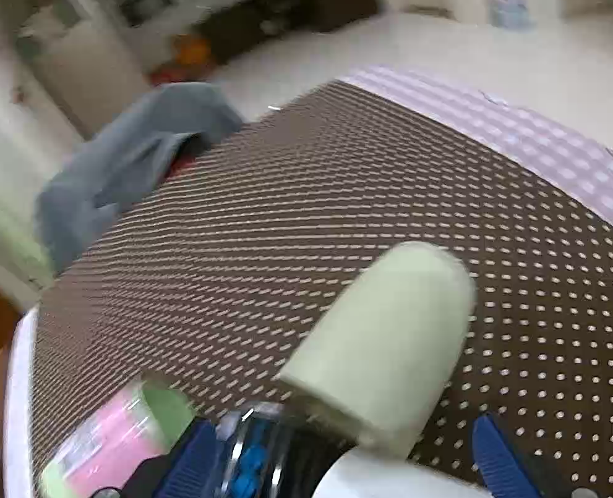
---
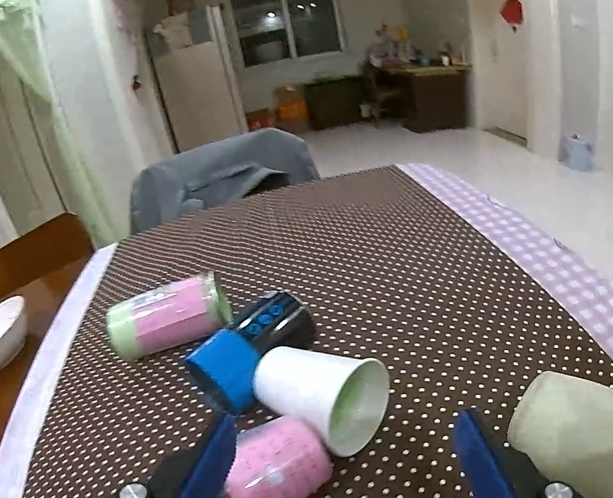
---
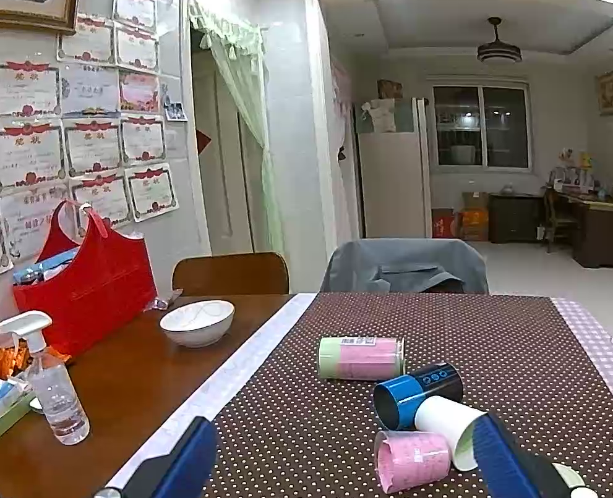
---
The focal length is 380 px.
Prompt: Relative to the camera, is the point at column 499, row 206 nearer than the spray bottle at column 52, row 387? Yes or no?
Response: No

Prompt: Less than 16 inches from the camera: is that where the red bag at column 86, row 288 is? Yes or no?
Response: No

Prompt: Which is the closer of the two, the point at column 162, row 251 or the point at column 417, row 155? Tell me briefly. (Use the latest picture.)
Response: The point at column 162, row 251, I think.

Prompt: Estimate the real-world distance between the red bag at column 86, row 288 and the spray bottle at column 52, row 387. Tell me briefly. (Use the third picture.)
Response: About 17.4 inches apart.

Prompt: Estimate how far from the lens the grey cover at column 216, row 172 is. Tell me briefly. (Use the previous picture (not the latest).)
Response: Around 38.2 inches.

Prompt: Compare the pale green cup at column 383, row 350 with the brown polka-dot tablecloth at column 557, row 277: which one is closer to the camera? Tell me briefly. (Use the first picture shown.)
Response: Looks like the pale green cup.

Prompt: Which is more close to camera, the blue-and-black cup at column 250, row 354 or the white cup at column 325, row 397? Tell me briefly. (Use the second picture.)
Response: Closer: the white cup

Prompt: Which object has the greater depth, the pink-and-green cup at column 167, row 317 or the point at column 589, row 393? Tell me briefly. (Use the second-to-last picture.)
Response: Looks like the pink-and-green cup at column 167, row 317.

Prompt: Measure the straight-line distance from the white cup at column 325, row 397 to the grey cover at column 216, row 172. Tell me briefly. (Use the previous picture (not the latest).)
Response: Roughly 32.9 inches in a straight line.

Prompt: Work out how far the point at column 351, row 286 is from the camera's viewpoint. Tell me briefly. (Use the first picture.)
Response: Somewhere near 7.7 inches.

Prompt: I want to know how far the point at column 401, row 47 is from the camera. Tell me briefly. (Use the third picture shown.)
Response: Around 168.8 inches.

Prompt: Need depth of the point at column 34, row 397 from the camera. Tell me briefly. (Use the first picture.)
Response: Looks like 14.5 inches.

